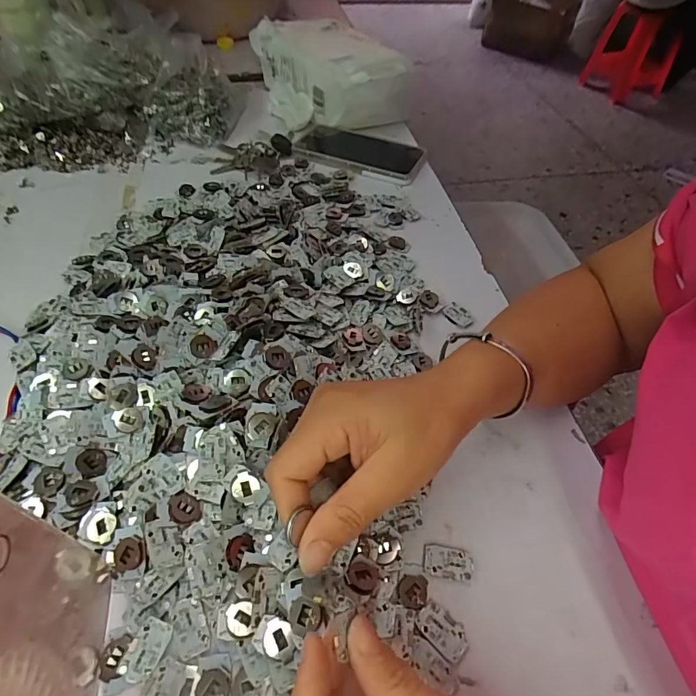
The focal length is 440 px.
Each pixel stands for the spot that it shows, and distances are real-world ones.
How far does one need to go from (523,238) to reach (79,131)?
72.0 cm

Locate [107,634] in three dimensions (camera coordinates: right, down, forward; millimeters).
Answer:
(-136, 162, 247)

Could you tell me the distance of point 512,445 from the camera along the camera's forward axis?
328 millimetres

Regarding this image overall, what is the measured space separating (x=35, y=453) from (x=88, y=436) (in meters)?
0.035

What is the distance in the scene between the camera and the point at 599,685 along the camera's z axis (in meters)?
0.241

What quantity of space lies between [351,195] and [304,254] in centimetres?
13.8

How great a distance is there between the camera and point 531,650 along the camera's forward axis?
9.78 inches

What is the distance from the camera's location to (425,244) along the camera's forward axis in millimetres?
516

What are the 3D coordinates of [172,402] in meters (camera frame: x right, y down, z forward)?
(-0.124, 0.038, 0.310)

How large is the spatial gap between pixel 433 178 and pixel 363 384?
42.6 cm

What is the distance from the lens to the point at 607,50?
2156 millimetres

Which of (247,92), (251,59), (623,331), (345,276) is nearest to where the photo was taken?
(623,331)

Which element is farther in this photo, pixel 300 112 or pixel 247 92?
pixel 247 92

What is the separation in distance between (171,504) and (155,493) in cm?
1.4

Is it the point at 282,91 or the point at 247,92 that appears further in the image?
the point at 247,92

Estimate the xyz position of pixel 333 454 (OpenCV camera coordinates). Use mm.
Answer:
(-7, 52, 216)

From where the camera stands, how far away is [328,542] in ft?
0.681

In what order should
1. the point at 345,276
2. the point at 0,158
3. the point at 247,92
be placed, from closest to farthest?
the point at 345,276
the point at 0,158
the point at 247,92

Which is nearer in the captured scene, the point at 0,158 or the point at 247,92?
the point at 0,158

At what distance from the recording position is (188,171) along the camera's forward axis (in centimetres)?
56.1

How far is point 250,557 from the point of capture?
261 mm

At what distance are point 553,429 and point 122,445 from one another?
0.320 meters

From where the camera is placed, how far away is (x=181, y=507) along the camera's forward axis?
0.902ft
